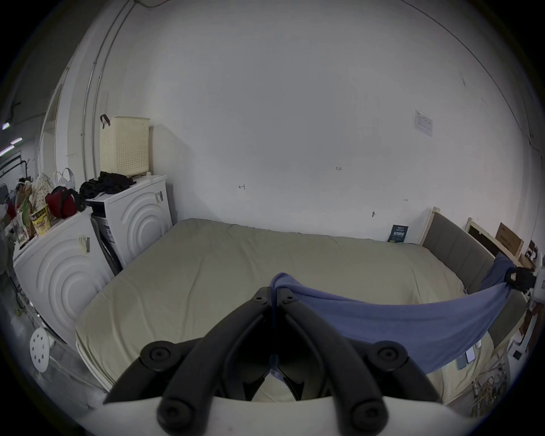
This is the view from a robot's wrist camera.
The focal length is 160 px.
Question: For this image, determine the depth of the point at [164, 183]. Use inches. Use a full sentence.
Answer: The point at [164, 183] is at a depth of 40.5 in.

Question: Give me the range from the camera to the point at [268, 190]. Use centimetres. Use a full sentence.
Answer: The depth of the point at [268, 190] is 109.9 cm.

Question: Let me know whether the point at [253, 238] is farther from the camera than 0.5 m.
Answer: yes

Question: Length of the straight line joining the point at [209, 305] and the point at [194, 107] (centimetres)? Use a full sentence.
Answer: A straight line from the point at [209, 305] to the point at [194, 107] would be 126.1 cm long.

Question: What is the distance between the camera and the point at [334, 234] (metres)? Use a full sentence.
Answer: Relative to the camera, the point at [334, 234] sits at a depth of 1.158 m.

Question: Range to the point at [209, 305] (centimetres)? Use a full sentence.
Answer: In camera coordinates, the point at [209, 305] has a depth of 52.0 cm.

